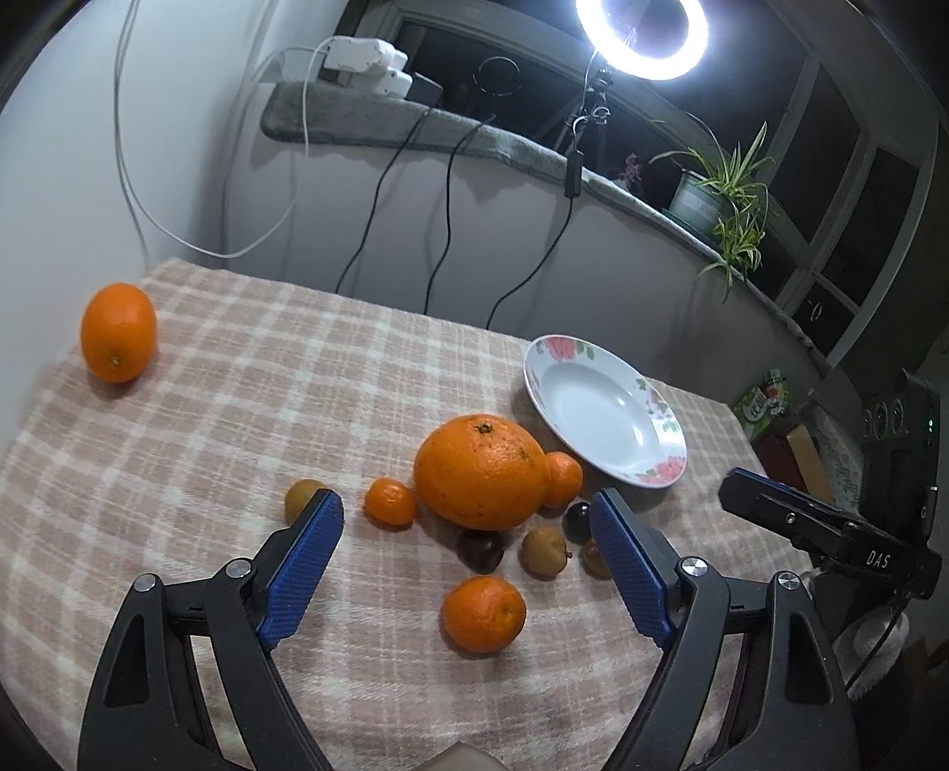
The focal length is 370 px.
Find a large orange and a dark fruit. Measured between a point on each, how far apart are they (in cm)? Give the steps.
Large orange: pixel (482, 472), depth ≈ 16.8 cm
Dark fruit: pixel (479, 547), depth ≈ 18.1 cm
Difference in the image plane ≈ 4.4 cm
Depth difference = 18.1 - 16.8 = 1.3 cm
Distance = sqrt(difference in the image plane^2 + depth difference^2) = sqrt(4.4^2 + 1.3^2) = 4.6 cm
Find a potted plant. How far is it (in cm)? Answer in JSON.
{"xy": [706, 196], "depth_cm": 48.2}
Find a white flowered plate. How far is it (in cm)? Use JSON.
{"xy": [604, 410], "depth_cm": 33.4}
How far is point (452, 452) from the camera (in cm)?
17.6
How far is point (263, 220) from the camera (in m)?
0.409
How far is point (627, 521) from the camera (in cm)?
9.0
